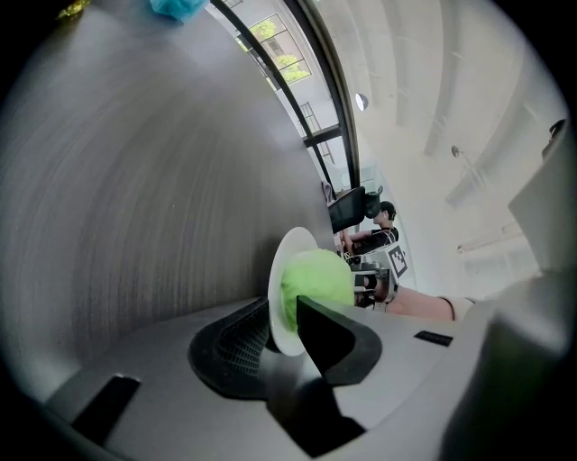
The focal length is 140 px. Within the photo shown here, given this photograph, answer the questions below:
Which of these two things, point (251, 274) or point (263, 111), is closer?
point (251, 274)

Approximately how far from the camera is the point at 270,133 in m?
0.219

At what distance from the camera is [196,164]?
0.079m

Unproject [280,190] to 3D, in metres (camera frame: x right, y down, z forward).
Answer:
(-0.009, -0.061, 0.199)

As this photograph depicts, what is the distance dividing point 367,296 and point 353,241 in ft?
3.541

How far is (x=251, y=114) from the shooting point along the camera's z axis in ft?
0.544

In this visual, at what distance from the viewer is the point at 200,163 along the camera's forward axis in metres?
0.083

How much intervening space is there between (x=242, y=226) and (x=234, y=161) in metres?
0.064

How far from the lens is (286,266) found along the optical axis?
0.412 ft

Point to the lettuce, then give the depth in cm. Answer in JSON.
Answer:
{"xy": [315, 279], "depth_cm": 11.9}

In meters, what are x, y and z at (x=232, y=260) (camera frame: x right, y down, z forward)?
(-0.039, 0.022, 0.093)

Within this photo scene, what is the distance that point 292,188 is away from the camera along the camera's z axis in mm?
249

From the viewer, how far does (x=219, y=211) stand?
92 mm

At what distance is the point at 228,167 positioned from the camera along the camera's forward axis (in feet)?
0.356

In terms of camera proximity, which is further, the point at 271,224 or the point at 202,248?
the point at 271,224

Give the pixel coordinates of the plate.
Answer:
(281,269)

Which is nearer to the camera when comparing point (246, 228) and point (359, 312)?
point (359, 312)

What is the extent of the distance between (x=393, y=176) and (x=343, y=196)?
11.065 feet

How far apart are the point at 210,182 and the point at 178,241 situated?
49 mm
